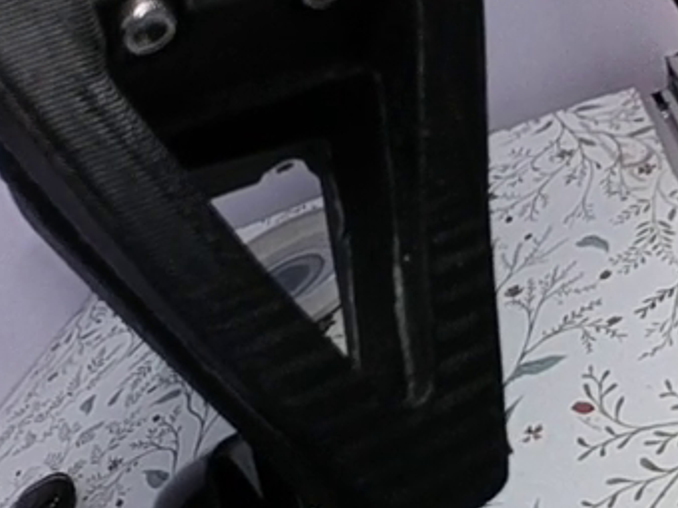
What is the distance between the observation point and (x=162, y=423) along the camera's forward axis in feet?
1.543

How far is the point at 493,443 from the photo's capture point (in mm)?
73

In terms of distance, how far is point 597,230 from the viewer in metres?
0.404

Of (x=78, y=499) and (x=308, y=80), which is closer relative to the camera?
(x=308, y=80)

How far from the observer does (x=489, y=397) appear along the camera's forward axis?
73mm

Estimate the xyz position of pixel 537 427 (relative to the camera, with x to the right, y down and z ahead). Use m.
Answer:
(0.089, 0.077, 0.289)

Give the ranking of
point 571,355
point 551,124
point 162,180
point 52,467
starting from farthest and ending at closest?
point 551,124 → point 52,467 → point 571,355 → point 162,180

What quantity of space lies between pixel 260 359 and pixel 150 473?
0.394 metres

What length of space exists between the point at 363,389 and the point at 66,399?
611 millimetres

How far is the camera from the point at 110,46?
2.64 inches

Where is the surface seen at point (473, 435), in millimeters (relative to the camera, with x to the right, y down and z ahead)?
(15, 20, 72)

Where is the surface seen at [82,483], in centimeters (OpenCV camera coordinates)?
(-19.0, 16.3, 45.4)

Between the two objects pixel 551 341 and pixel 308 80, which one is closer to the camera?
pixel 308 80

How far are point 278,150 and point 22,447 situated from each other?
0.582m

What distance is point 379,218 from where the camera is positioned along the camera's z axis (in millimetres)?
82

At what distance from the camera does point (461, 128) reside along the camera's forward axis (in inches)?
3.04

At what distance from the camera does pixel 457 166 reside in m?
0.077

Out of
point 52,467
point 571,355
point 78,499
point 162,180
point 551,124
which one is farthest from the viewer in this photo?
point 551,124

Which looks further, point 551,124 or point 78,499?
point 551,124

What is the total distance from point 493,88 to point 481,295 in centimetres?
62.6

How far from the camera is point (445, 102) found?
77 millimetres

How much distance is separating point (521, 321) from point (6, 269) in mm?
649

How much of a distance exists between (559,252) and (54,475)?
14.78 inches
